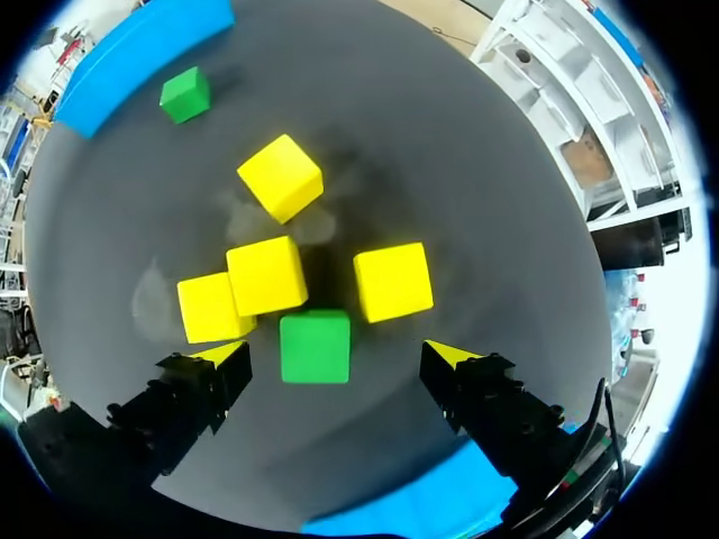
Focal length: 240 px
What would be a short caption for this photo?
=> Colored cubes beneath a robot gripper
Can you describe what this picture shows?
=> A wide-angle view past two black gripper fingers shows yellow and green cubes on a dark gray surface, with white shelving off to one side.
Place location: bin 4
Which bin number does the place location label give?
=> The label gives bin 4.
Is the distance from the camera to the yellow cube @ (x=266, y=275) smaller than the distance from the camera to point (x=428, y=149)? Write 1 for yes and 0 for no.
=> 1
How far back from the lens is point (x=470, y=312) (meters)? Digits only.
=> 0.128
